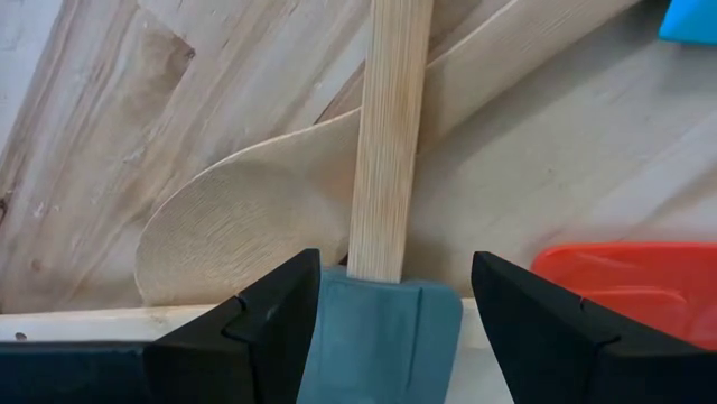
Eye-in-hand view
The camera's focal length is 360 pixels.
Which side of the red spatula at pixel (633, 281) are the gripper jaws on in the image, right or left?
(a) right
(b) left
(b)
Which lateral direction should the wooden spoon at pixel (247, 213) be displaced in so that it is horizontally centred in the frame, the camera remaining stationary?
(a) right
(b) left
(a)
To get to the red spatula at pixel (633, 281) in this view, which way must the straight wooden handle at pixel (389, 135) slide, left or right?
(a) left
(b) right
(b)
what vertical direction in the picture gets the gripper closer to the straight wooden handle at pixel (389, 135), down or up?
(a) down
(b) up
(b)
